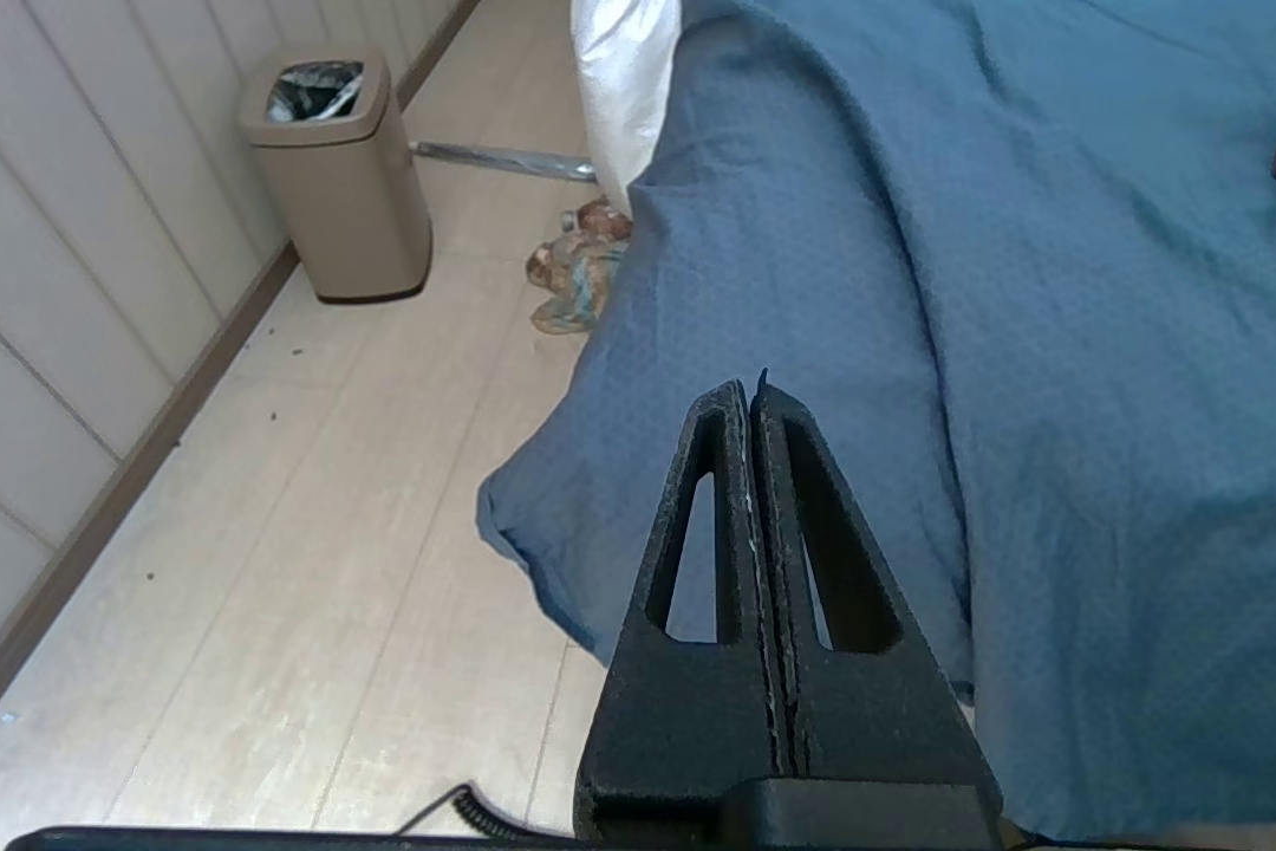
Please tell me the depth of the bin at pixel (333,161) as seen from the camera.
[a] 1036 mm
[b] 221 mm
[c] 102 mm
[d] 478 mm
a
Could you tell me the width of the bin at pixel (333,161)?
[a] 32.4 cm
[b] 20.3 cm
b
